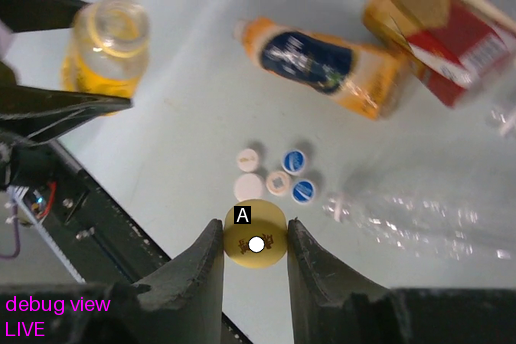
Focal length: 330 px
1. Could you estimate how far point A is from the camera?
Roughly 13.3 cm
